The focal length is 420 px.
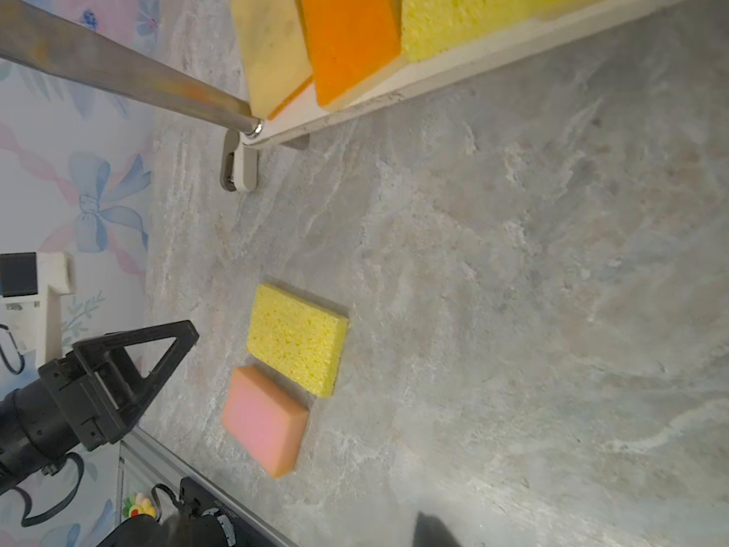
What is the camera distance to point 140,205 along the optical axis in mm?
667

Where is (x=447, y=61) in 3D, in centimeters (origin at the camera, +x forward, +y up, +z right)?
(28.2, 12.3, 4.9)

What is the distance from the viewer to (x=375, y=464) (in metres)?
0.38

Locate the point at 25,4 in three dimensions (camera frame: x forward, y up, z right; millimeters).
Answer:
(235, 154, -206)

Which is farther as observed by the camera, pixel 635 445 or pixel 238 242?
pixel 238 242

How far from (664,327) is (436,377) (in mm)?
147

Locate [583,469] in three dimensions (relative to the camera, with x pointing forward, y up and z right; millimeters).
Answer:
(289, -120, 139)

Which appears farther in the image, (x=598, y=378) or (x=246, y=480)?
(x=246, y=480)

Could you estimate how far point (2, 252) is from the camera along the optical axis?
0.51m

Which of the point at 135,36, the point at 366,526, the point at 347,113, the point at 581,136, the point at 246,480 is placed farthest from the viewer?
the point at 135,36

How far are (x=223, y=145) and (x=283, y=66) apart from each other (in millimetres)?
217

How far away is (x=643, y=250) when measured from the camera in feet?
0.92

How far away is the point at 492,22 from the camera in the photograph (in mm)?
258

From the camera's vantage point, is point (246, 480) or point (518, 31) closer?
point (518, 31)

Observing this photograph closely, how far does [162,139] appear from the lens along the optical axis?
0.61 meters

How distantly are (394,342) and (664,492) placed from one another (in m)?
0.19

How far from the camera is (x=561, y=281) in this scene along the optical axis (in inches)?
11.88

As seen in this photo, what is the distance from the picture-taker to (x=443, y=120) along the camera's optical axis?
35.5 centimetres

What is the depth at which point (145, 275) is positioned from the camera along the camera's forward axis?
2.234ft

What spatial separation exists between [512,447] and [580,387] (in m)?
0.06

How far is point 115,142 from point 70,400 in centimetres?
51.2

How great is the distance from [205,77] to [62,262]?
35.3 centimetres

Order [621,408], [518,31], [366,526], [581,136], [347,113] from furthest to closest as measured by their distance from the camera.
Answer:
[366,526]
[347,113]
[581,136]
[621,408]
[518,31]
